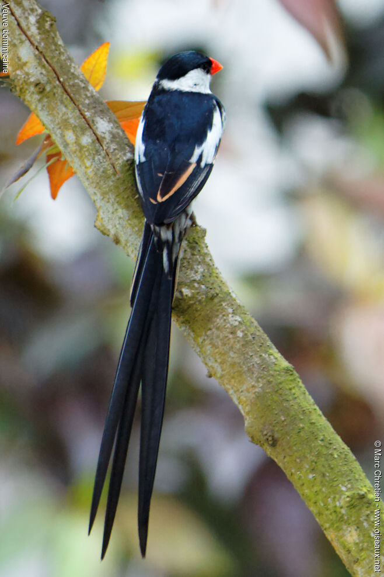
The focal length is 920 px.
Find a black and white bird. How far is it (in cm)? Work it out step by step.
Position in the image: (152, 289)
Endpoints: (103, 556), (191, 51)
Apparent size = √((191 − 103)² + (556 − 51)²) = 513 px
Physical size ≈ 25.0 cm
Depth = focal length × physical size ÷ apparent size = 920 × 25.0 ÷ 513 = 44.8 cm
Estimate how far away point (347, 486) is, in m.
0.39
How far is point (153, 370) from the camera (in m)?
0.43
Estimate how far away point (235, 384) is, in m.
0.41
